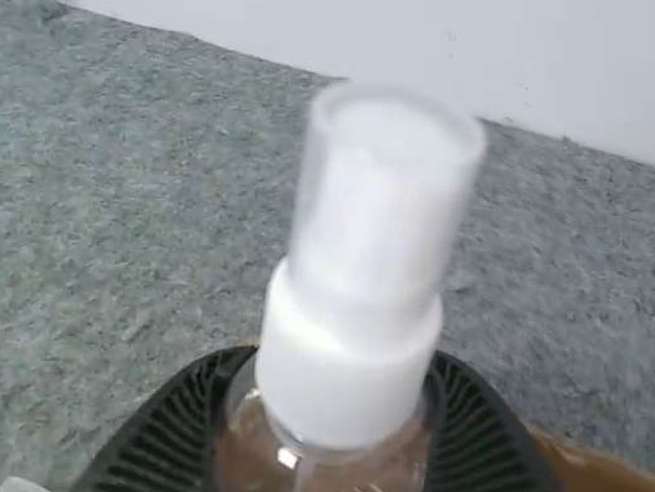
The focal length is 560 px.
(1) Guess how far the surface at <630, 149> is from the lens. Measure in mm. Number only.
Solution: 362
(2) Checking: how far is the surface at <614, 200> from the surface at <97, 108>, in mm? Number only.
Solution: 329
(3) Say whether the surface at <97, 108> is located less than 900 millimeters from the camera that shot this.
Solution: yes
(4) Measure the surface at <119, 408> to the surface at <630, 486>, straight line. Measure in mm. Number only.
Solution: 196
